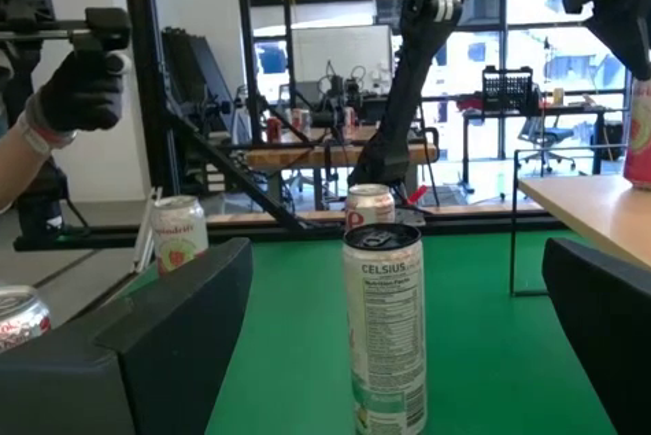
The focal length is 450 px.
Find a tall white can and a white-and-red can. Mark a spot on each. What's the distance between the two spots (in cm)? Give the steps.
Tall white can: pixel (383, 244), depth ≈ 27.6 cm
White-and-red can: pixel (178, 213), depth ≈ 50.6 cm
Offset in the image plane ≈ 22.3 cm
Depth offset = 50.6 − 27.6 = 23.0 cm
Distance = √(offset in the image plane² + depth offset²) = √(22.3² + 23.0²) = 32.0 cm
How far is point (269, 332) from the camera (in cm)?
52.8
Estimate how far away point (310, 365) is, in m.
0.461
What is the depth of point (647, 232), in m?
0.327
